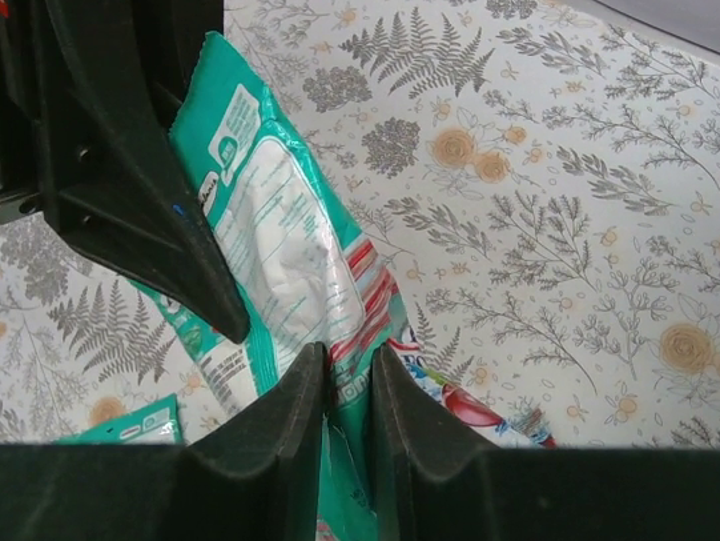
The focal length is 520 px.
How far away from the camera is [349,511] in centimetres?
15.0

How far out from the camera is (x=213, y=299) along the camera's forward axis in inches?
6.99

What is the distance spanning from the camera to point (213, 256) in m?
0.172

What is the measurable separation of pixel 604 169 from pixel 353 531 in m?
0.415

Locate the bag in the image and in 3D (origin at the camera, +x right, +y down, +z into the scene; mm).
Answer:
(281, 227), at (-22, -12, 147)

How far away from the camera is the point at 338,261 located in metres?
0.137

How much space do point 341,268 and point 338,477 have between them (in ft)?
0.196

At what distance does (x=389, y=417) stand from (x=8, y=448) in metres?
0.065

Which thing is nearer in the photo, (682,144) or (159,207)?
(159,207)

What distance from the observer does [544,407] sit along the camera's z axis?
428 millimetres

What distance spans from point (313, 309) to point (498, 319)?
1.097 ft

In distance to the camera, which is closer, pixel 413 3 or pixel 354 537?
pixel 354 537

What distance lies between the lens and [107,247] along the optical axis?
7.53 inches

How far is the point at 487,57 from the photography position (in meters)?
0.514

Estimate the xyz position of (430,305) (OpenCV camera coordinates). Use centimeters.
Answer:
(6.3, 3.2, 46.8)

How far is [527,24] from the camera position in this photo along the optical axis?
0.514 m

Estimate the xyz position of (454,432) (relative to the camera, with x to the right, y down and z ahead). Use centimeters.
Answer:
(1.5, 2.6, 8.3)

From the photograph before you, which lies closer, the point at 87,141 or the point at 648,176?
the point at 87,141
